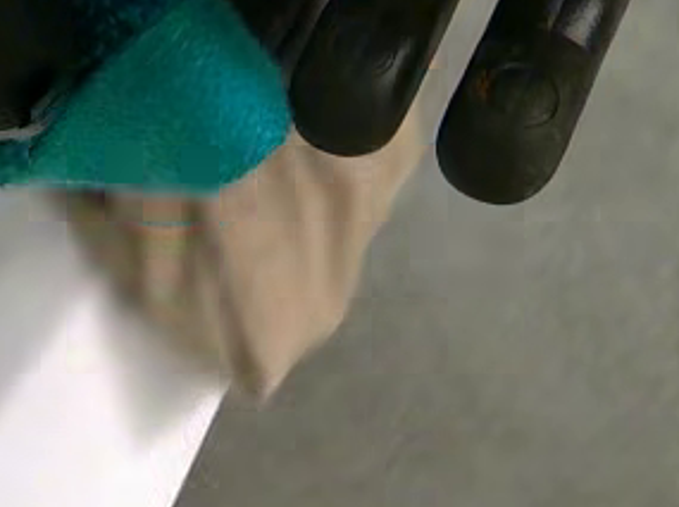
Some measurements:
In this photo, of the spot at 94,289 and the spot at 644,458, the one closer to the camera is the spot at 94,289.
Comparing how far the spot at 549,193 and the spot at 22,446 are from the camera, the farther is the spot at 549,193.
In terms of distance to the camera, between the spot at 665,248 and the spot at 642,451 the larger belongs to the spot at 642,451.
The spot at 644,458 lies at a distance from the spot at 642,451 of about 1 centimeter.
